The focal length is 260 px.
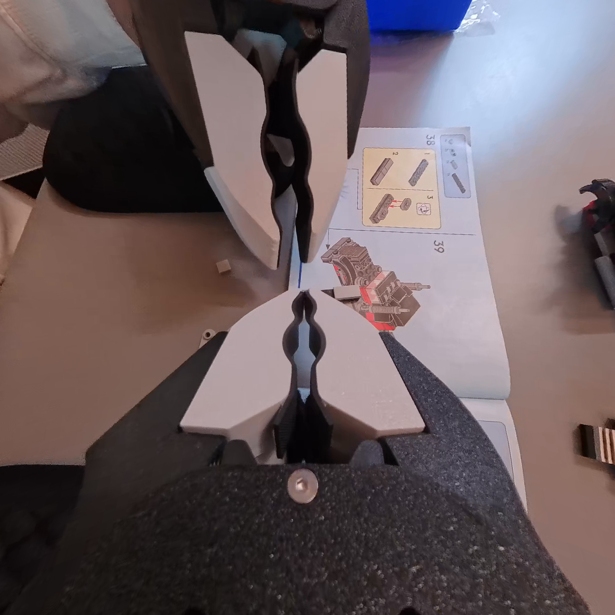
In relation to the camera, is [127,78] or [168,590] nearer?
[168,590]

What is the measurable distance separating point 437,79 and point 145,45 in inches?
9.15

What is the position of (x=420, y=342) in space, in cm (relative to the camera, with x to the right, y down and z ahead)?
(6.7, 2.1, 15.4)

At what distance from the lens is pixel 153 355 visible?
15.7 cm

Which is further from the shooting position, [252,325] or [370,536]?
[252,325]

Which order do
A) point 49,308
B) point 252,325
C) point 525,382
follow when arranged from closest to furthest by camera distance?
point 252,325 < point 525,382 < point 49,308

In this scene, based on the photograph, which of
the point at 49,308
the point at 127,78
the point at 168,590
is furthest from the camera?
the point at 127,78

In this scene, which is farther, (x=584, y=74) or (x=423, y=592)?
(x=584, y=74)

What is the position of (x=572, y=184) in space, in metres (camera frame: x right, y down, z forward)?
(0.187, -0.087, 0.182)

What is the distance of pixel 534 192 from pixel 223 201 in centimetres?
21.0

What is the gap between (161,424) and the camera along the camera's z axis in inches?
2.54

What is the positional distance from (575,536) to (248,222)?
0.711ft

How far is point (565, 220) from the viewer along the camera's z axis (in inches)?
6.85

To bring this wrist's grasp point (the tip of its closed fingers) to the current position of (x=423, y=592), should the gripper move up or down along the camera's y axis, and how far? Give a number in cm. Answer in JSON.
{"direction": "down", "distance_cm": 5.1}

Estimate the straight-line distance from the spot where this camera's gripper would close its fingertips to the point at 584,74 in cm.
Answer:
29.9

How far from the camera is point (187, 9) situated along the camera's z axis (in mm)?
87

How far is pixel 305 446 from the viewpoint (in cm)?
13.9

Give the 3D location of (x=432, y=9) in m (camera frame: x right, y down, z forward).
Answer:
(0.103, -0.247, 0.213)

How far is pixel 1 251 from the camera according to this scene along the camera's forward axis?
0.176 m

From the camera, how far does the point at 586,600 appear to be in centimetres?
11.8

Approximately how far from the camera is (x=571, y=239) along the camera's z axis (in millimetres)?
170

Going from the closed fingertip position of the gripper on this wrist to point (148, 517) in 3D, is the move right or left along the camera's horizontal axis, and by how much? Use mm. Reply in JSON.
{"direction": "left", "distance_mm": 26}

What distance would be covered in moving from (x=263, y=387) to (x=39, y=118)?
28.2cm

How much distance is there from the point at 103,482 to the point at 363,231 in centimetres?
17.2

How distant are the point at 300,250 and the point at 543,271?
15.5 centimetres

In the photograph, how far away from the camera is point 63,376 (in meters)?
0.155

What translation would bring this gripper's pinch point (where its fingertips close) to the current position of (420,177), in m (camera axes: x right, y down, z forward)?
(0.084, -0.087, 0.044)
